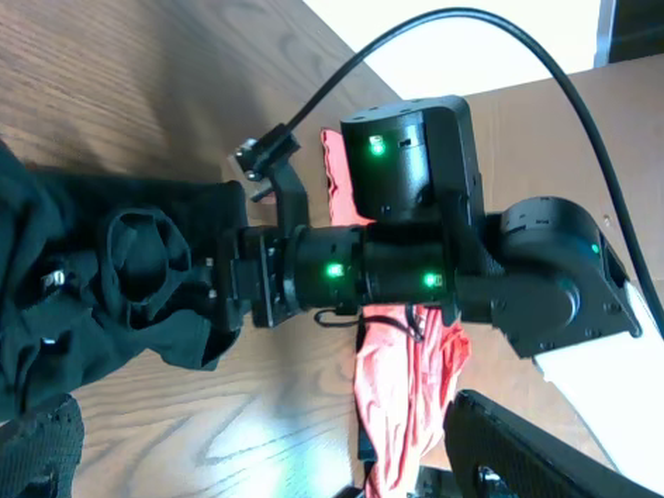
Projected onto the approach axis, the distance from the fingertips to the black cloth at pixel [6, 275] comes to 16 centimeters.
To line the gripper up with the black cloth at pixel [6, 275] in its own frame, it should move 15 centimeters left and 6 centimeters down.
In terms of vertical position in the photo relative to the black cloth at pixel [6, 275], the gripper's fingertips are further down.
